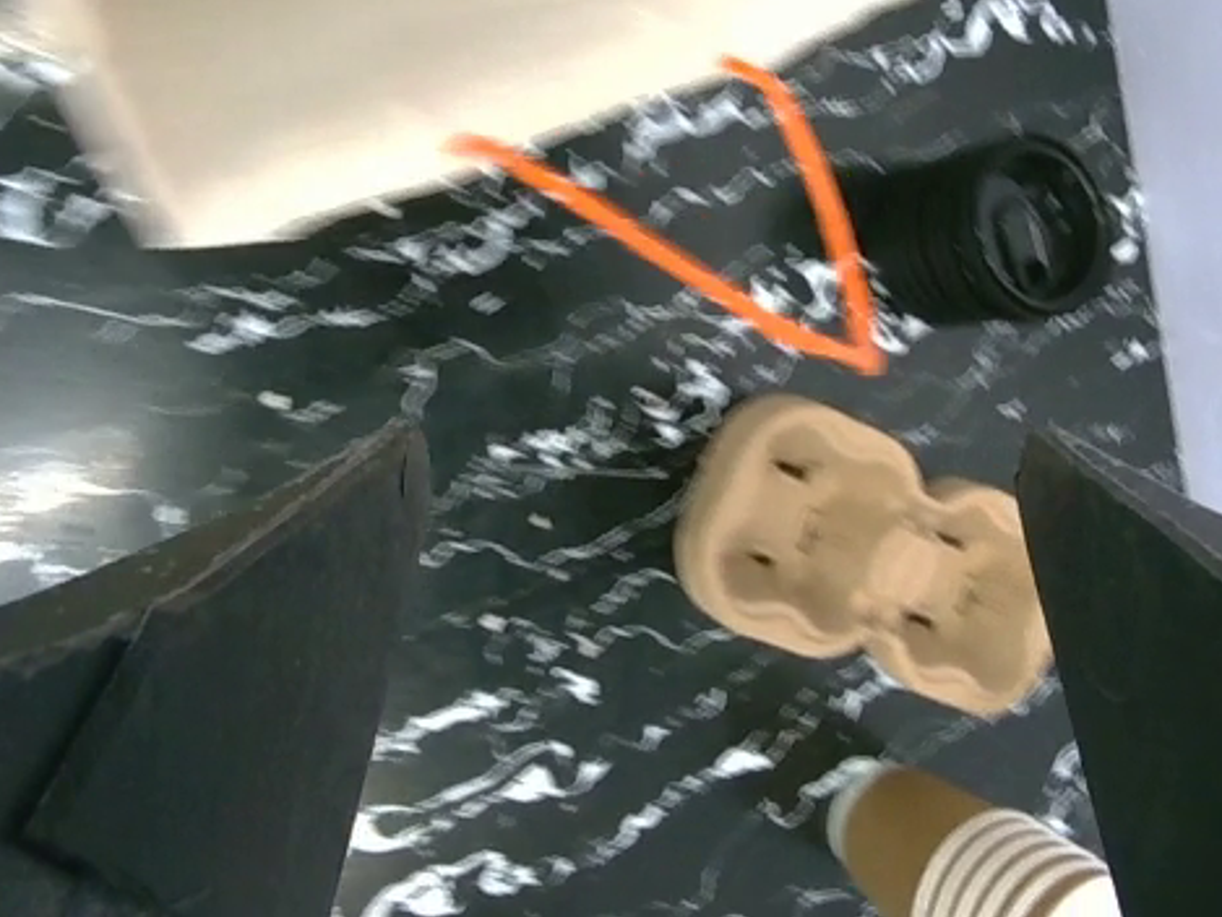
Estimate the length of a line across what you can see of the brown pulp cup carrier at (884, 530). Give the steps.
Real size ≈ 9.5 cm
Opposite edges: (842, 653), (911, 456)
Apparent size = √((911 - 842)² + (653 - 456)²) = 209 px
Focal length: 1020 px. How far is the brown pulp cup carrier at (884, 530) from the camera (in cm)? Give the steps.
Distance from the camera = focal length · real size / apparent size = 1020 · 9.5 / 209 = 46.4 cm
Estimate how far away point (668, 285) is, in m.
0.493
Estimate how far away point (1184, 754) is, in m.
0.096
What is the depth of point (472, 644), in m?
0.454
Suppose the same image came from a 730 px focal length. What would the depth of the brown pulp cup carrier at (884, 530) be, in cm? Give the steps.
Distance from the camera = focal length · real size / apparent size = 730 · 9.5 / 209 = 33.2 cm
